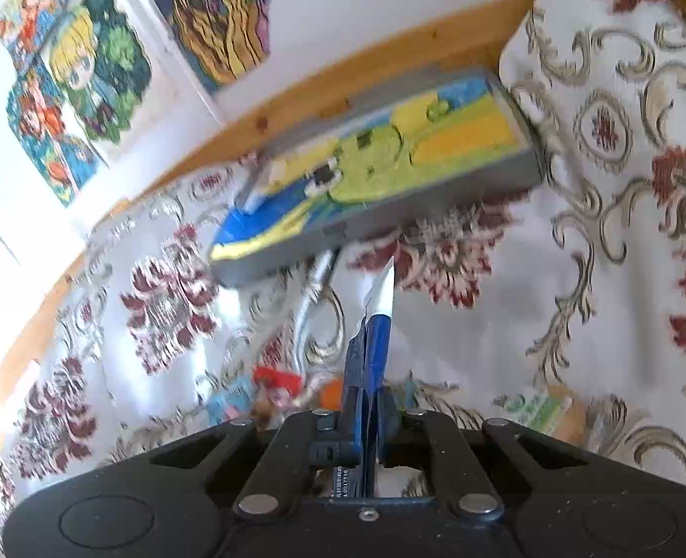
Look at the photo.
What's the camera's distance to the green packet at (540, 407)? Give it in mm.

178

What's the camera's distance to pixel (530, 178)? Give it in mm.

266

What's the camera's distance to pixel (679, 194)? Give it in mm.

154

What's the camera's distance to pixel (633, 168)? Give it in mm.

198

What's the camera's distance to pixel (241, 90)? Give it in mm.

571

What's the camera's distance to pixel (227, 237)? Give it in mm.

447

